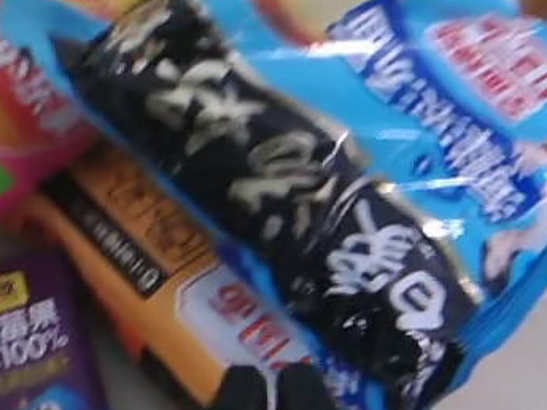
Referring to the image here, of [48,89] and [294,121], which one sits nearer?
[294,121]

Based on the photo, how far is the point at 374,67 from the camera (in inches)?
8.42

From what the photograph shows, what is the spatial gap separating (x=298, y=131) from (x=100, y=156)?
0.099 metres

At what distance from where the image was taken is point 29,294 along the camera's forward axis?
0.254 metres

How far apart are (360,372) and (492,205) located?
5.8 cm

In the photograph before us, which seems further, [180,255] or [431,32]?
[180,255]

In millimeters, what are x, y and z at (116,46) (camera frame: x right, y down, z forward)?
(-38, -38, 189)

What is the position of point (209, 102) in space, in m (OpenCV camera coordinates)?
(-0.016, -0.025, 0.194)

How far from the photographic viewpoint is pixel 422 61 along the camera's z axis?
8.70 inches

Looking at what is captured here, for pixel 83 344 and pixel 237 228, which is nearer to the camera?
pixel 237 228

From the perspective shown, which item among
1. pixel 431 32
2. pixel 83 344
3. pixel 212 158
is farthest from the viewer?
pixel 83 344

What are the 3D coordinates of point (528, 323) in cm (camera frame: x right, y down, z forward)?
(9.9, 4.6, 30.4)

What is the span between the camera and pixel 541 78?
0.236 m

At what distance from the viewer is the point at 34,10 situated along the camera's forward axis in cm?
20.1

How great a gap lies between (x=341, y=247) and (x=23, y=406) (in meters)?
0.108

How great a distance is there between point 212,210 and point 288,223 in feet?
0.065

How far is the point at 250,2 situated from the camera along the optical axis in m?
0.195

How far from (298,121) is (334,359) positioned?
65mm

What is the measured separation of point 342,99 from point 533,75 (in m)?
0.067

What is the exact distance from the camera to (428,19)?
0.718 feet

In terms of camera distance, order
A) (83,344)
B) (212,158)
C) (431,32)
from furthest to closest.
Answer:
(83,344)
(431,32)
(212,158)

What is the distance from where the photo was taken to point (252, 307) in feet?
0.793

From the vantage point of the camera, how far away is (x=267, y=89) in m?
0.199
